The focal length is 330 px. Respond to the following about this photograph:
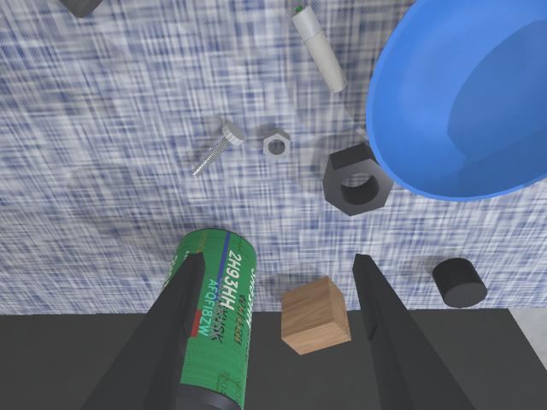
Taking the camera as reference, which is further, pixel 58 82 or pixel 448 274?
pixel 448 274

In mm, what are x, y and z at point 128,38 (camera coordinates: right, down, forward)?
(-77, -88, 173)

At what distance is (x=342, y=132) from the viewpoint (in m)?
0.20

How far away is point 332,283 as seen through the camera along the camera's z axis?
0.28 m

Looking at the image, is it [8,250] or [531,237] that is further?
[8,250]

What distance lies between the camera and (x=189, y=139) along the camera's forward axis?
0.21m

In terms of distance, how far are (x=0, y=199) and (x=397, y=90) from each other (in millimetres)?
284

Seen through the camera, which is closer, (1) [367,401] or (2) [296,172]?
(2) [296,172]

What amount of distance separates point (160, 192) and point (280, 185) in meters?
0.09

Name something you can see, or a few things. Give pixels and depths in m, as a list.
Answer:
- block (314, 316): 0.263 m
- bowl (462, 99): 0.184 m
- battery (319, 48): 0.164 m
- cylinder (459, 283): 0.248 m
- nut (276, 151): 0.207 m
- bolt (231, 137): 0.191 m

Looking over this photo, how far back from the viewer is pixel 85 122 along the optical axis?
20.3cm

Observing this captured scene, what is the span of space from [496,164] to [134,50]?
215 millimetres

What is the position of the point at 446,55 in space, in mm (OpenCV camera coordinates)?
(90, -78, 170)

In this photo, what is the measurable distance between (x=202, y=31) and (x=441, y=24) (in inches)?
4.72

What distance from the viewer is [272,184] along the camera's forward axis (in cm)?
22.7

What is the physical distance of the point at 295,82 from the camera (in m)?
0.18

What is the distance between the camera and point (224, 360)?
17.7cm

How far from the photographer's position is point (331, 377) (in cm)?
54.8
